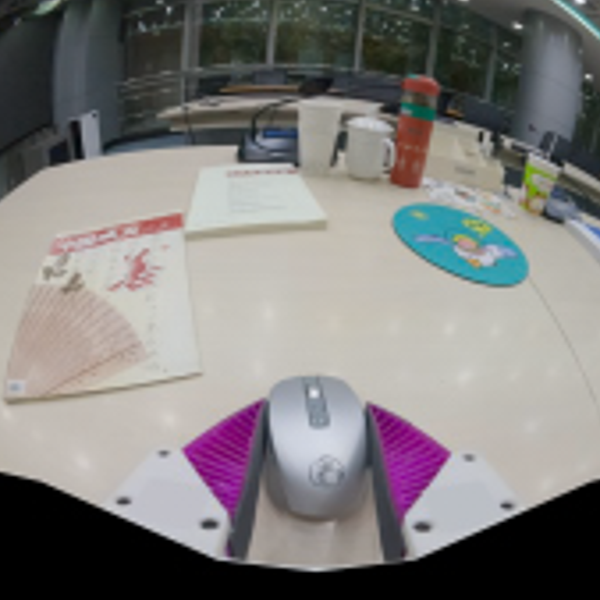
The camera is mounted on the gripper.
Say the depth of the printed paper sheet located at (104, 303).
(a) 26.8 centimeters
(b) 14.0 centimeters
(a) 26.8 centimeters
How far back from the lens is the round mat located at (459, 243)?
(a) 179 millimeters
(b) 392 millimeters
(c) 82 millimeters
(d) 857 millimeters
(b) 392 millimeters
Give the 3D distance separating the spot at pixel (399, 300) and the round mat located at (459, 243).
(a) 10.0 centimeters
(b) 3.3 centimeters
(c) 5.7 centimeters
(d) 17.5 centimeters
(d) 17.5 centimeters
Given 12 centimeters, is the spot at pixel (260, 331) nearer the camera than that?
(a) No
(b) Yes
(a) No
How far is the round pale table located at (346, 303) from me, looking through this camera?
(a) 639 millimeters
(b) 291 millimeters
(b) 291 millimeters
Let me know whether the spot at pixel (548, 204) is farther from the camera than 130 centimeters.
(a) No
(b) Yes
(a) No
